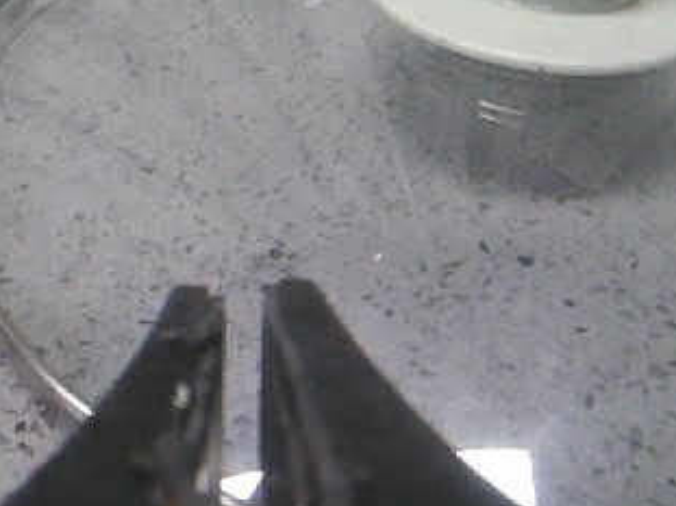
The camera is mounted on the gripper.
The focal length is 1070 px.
Range to point (283, 155)? Reply in plain English.
Somewhere near 22.1 cm.
Range to point (231, 292)? Reply in plain English.
Somewhere near 19.0 cm.
Range to point (546, 64)? Reply in plain English.
Somewhere near 19.5 cm.
Range to point (16, 24)? Reply in plain English.
Somewhere near 25.2 cm.
Range to point (316, 433)? Reply in plain English.
Somewhere near 8.3 cm.
Range to point (433, 114)? Reply in plain English.
Somewhere near 23.6 cm.
If I'm looking through this camera, how far away is point (492, 244)? Reply in plain English.
It's roughly 20.6 cm from the lens.
